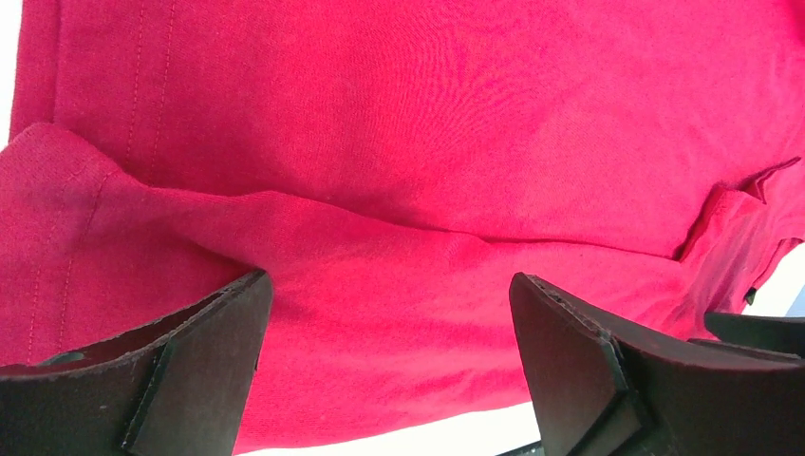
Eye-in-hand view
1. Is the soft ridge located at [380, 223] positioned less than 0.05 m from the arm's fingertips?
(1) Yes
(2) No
1
